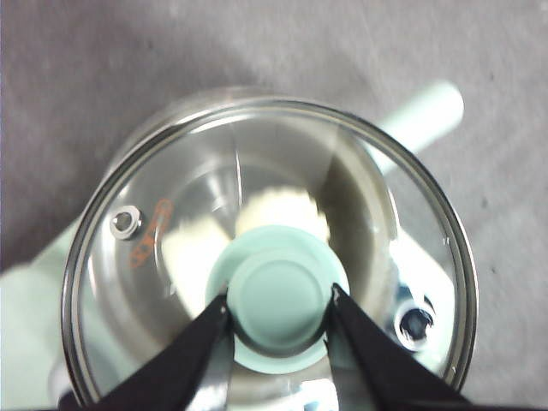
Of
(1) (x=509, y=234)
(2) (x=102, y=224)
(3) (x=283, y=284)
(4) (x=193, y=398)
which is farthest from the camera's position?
(1) (x=509, y=234)

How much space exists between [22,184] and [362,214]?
286 mm

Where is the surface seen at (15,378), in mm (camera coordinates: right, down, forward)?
(-150, 98, 220)

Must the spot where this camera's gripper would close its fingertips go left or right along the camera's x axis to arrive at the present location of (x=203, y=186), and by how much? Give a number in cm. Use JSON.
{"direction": "left", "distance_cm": 3.4}

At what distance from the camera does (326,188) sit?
17.5 centimetres

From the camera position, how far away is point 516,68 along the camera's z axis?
39.3 centimetres

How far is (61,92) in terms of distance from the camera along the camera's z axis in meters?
0.329

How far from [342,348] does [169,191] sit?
0.103 m

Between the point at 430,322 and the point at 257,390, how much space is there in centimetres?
15.2

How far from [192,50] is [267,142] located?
226mm

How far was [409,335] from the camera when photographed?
270 millimetres

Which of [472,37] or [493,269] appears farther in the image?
[472,37]

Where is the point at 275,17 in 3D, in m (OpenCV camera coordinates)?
(-0.005, -0.175, 0.363)

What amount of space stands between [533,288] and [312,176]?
31.1 centimetres

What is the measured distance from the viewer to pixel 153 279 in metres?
0.165

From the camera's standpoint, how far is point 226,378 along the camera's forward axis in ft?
0.321

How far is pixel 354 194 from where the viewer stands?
0.564 feet

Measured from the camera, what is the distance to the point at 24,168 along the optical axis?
31.9cm

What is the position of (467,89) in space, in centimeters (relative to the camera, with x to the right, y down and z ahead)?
(18.3, -11.4, 38.3)

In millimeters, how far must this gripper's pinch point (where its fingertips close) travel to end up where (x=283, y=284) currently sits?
19

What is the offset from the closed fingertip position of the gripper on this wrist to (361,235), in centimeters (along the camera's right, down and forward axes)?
(3.6, -1.7, 5.2)

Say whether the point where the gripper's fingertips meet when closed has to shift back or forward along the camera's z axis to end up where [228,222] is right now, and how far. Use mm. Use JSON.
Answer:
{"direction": "forward", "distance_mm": 49}

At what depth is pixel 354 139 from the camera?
0.165 m

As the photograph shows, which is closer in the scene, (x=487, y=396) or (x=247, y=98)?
(x=247, y=98)

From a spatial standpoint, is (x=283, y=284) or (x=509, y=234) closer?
(x=283, y=284)

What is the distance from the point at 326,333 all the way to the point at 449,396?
3.9 cm

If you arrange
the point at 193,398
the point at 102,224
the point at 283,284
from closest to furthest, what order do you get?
the point at 193,398 → the point at 283,284 → the point at 102,224
